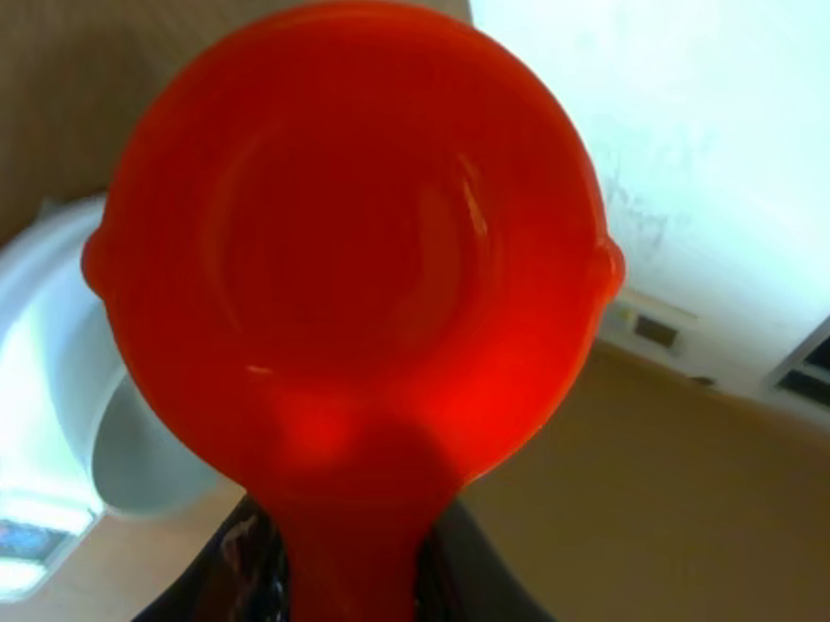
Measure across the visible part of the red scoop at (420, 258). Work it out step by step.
Real span ≈ 6.0 cm
Endpoints: (171, 427), (582, 149)
Span in pixels = √((582 - 171)² + (427 - 149)²) = 496 px
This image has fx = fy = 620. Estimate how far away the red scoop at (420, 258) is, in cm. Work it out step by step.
Distance = focal length · real span / span in pixels = 620 · 6.0 / 496 = 7.5 cm
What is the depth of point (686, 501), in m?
0.900
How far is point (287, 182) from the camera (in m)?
0.077
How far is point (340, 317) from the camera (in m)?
0.078
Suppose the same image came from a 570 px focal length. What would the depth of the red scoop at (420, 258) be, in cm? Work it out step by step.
Distance = focal length · real span / span in pixels = 570 · 6.0 / 496 = 6.9 cm
